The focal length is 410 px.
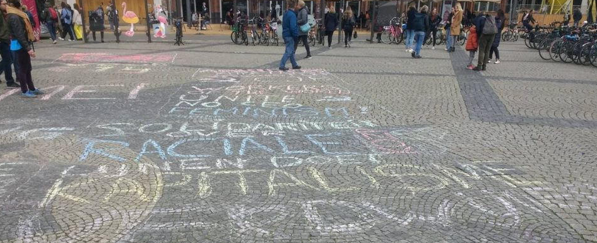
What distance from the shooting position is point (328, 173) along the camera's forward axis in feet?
13.6

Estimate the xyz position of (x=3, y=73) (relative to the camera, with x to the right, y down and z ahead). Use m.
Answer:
(-6.52, -1.06, 9.04)

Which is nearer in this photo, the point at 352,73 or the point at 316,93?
the point at 316,93

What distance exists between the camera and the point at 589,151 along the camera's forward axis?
194 inches

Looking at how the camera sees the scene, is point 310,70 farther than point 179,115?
Yes

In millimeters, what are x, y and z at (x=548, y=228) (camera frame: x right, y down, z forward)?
(1915, 819, 3205)

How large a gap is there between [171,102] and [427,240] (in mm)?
4989

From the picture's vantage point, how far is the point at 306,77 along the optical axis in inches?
359

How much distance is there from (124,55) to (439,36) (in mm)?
12440

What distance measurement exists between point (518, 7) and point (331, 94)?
98.5ft

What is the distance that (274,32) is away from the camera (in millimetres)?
16747

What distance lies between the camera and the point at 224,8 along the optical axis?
96.8ft

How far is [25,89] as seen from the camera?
273 inches

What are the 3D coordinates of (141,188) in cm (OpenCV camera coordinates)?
(-142, 61, 372)

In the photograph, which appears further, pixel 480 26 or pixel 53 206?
pixel 480 26

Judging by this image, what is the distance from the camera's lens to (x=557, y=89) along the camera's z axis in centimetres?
820

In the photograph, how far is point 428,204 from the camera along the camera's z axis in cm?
354

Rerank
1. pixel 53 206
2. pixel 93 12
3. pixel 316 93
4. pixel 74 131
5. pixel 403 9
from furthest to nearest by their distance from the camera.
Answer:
pixel 403 9 → pixel 93 12 → pixel 316 93 → pixel 74 131 → pixel 53 206

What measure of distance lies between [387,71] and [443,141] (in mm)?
5110

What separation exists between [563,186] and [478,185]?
807mm

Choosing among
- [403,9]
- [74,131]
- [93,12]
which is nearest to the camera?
[74,131]

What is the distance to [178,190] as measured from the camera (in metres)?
3.70

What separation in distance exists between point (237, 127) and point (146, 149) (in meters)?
1.30
